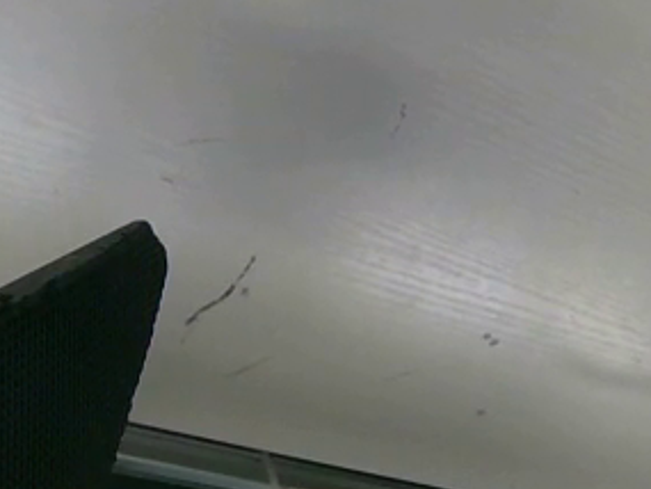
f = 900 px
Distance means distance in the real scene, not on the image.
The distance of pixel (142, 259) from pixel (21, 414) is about 0.040 m.
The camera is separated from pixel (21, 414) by 0.110 m.
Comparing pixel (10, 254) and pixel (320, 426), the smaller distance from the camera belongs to pixel (10, 254).
